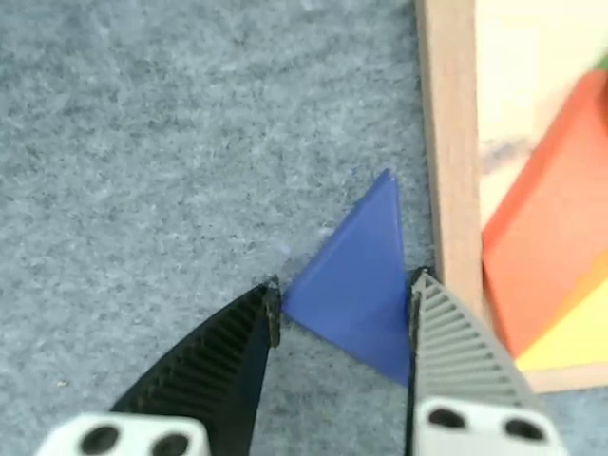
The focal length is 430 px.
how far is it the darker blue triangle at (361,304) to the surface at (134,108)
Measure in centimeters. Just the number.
7.5

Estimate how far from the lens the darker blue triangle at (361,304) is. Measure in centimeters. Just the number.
11.3

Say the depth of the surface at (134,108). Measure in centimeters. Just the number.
10.5

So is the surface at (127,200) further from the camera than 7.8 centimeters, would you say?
Yes.

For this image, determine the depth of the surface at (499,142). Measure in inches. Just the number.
4.1

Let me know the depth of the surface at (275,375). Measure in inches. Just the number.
5.3

